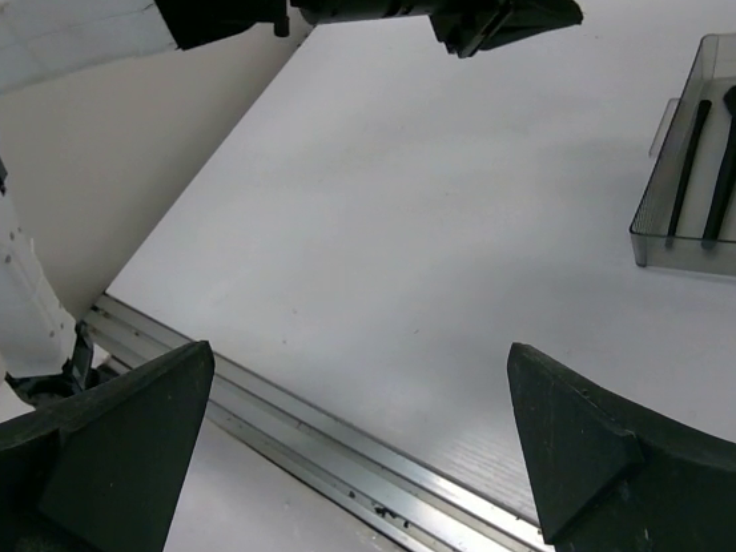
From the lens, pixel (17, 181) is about 76.2 cm away.
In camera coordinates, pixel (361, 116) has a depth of 77.5 cm.
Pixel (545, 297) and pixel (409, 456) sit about 18.8 cm from each other.
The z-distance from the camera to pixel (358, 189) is 68.3 cm.
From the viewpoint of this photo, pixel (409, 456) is 45.0 cm away.
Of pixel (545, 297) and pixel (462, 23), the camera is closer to pixel (462, 23).
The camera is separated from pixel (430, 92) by 72.9 cm.
